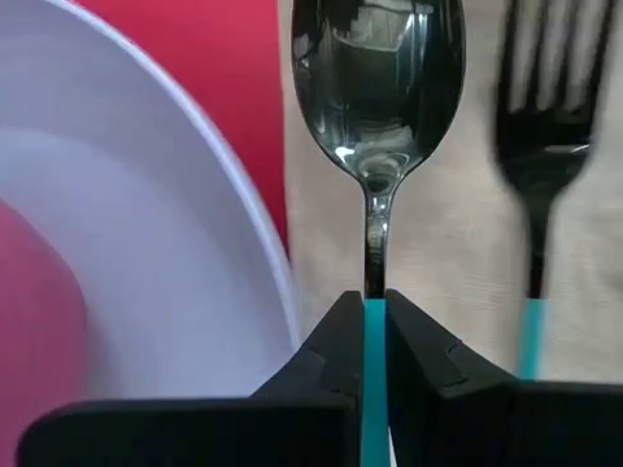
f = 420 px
Please report the distance between the lens and the teal-handled fork seen at <541, 195>. Report lengths in centimetres. Reply in plain English.
=> Maybe 11.3 centimeters.
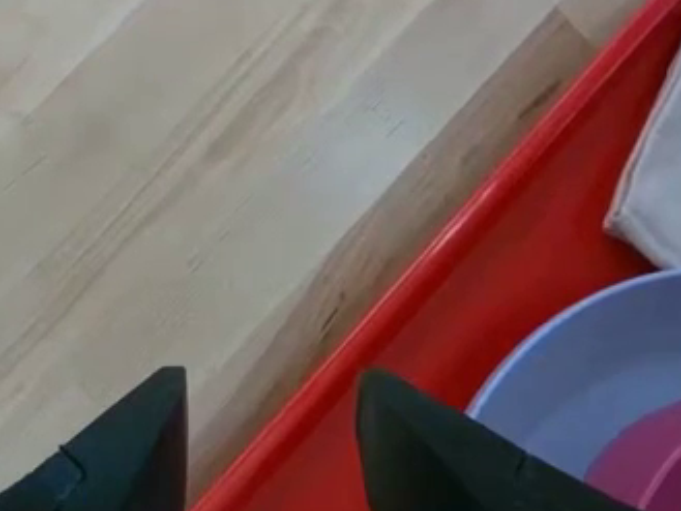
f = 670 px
Please report the distance between the lens and the spot at <504, 178>. Report lengths in centimetres. Reply in plain English.
=> Maybe 31.2 centimeters.
